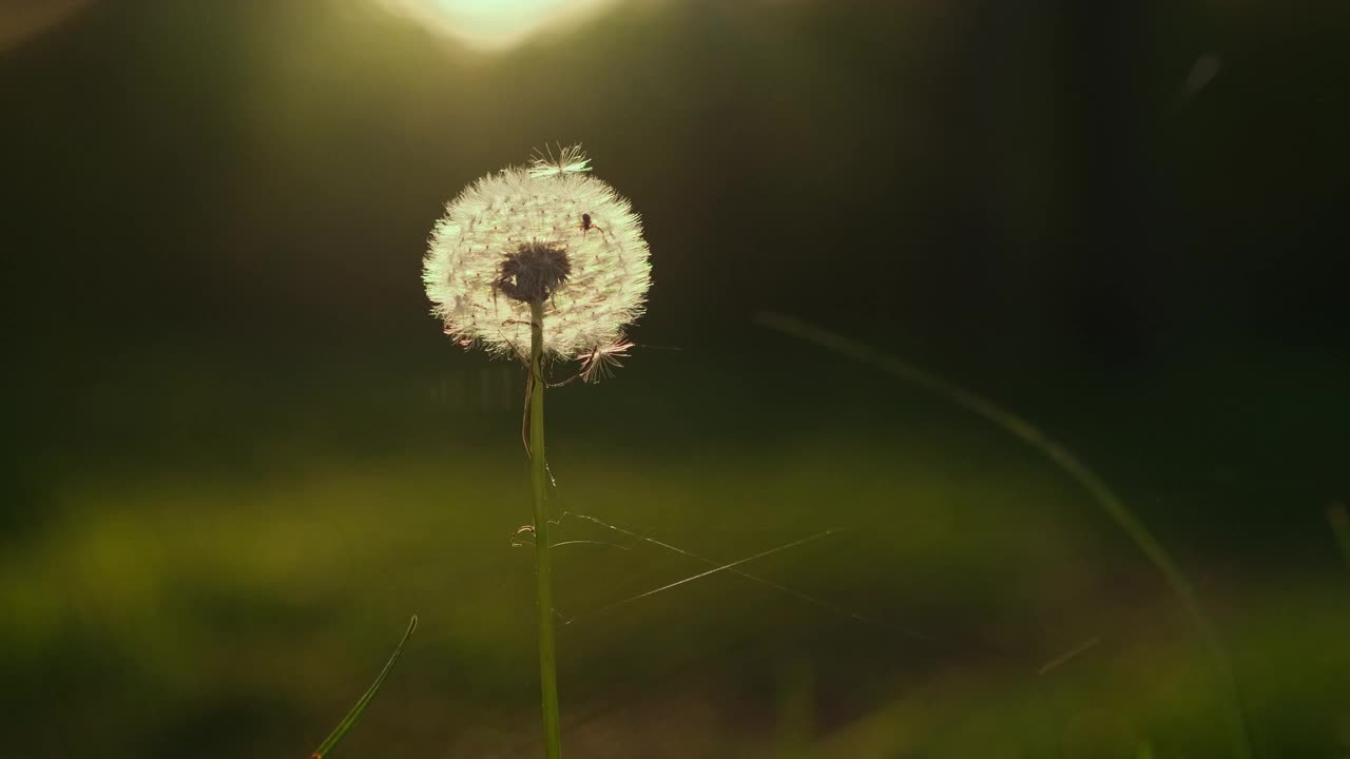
(1) Any idea how wide the dandelion seed near (539,263) is?
(A) 0.085 m (B) 0.045 m
Solution: B
(2) I'm trying to figure out if the dandelion seed near (539,263) or the green stem near (541,529) is closer to the camera. Which?
(A) the green stem (B) the dandelion seed
Solution: A
(3) Calculate the distance from the green stem near (541,529) to the dandelion seed near (539,263).
(A) 0.042 m (B) 0.108 m (C) 0.067 m
Solution: C
